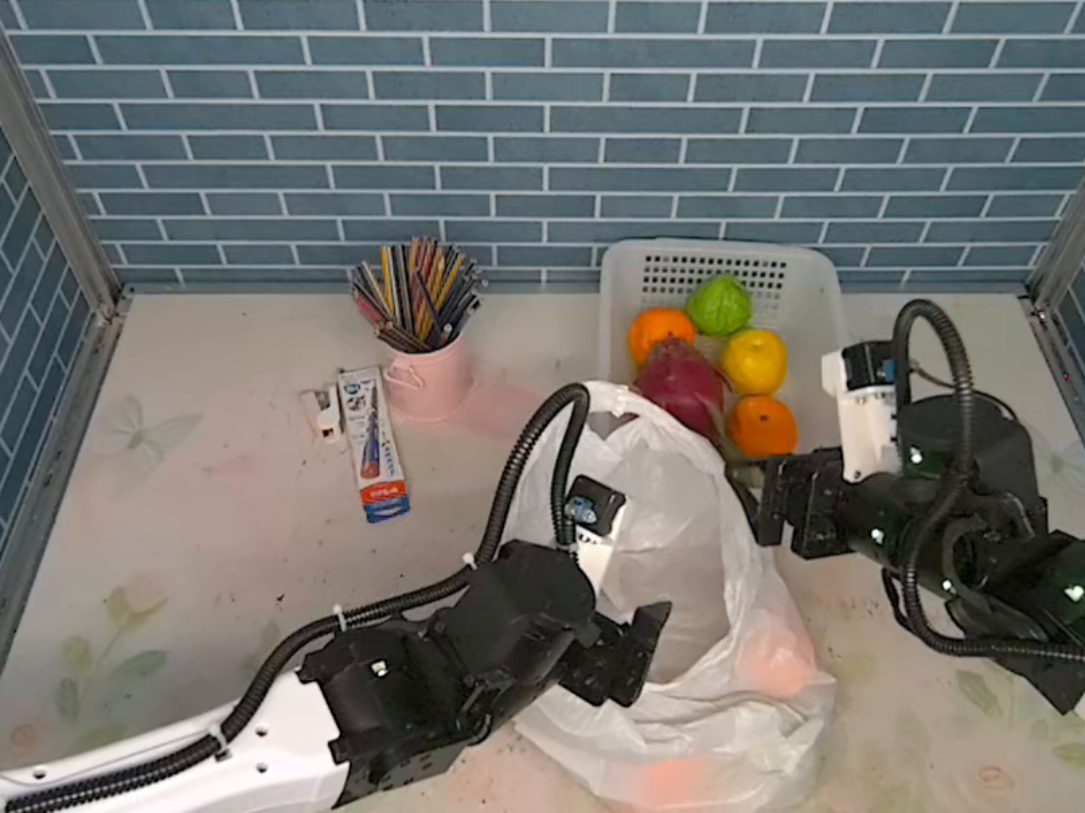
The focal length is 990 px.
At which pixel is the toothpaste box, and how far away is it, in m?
(371, 433), 1.079 m
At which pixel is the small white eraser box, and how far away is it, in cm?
(323, 417), 108.0 cm
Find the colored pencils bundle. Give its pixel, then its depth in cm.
(416, 294), 105.5 cm
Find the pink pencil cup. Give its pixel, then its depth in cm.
(430, 384), 105.0 cm
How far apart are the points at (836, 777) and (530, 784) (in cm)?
26.6
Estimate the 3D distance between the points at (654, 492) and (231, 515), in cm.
45.3
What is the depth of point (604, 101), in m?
1.061
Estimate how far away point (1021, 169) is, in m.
1.136
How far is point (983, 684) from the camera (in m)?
0.917
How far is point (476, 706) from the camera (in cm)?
57.6
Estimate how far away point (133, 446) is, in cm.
108.2
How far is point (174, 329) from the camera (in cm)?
121.4
